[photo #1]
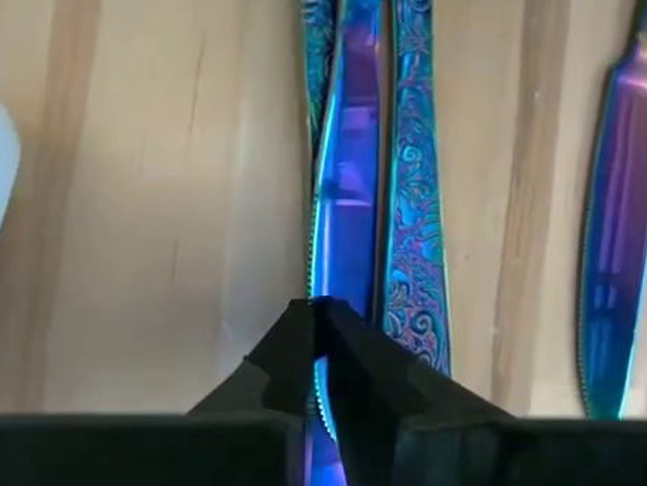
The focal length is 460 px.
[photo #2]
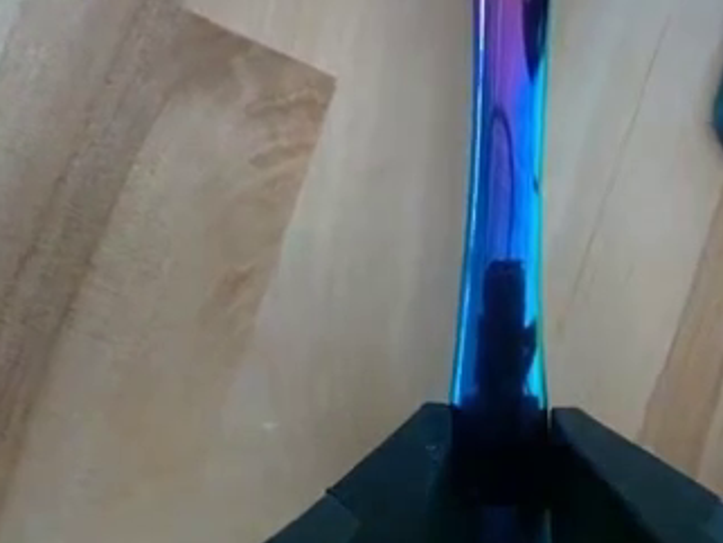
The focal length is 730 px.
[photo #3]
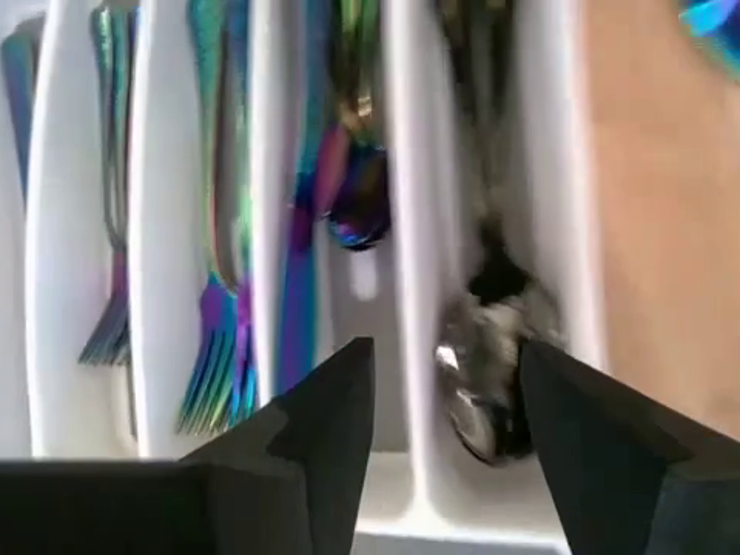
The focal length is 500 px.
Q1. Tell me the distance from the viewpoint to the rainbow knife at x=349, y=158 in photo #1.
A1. It's 10.8cm away.

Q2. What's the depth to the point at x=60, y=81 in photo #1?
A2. Maybe 9.4cm.

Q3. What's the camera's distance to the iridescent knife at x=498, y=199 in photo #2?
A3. The iridescent knife at x=498, y=199 in photo #2 sits about 10.5cm away.

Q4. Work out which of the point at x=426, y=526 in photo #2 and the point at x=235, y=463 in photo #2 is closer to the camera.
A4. It's the point at x=426, y=526 in photo #2.

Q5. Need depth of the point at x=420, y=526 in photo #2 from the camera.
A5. It's 6.7cm away.

